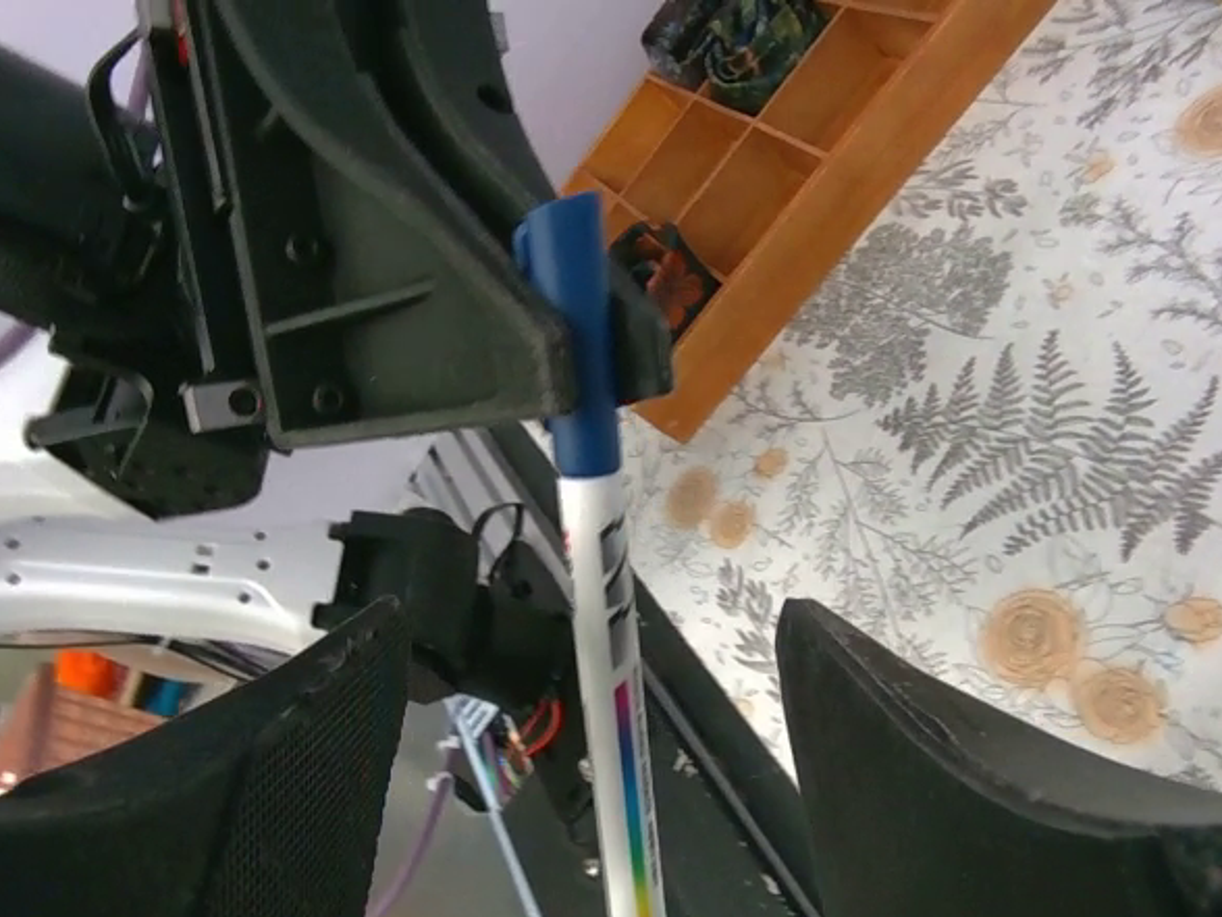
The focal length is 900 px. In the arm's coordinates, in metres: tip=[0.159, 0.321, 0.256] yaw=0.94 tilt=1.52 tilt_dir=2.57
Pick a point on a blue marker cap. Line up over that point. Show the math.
Blue marker cap: at (560, 238)
Where the gripper would land: (1142, 872)
Offset right in the image ≈ 0.033 m, ignoring height (the point only appears left of the landing spot because of the viewpoint)
Offset up in the image ≈ 0.033 m
Image right, in the arm's axes = (cos(yaw), sin(yaw)) = (cos(0.94), sin(0.94)) = (0.590, 0.808)
Image up, in the arm's axes = (-sin(yaw), cos(yaw)) = (-0.808, 0.590)
Move = offset right × image right + offset up × image up = 0.033 × (0.590, 0.808) + 0.033 × (-0.808, 0.590) = (-0.007, 0.046) m
Target = tip + move = (0.159, 0.321) + (-0.007, 0.046) = (0.152, 0.367) m
Distance to move = √((-0.007)² + 0.046²) = 0.047 m
Lined up already (within 0.02 m)? 0.047 ≥ 0.02, so no
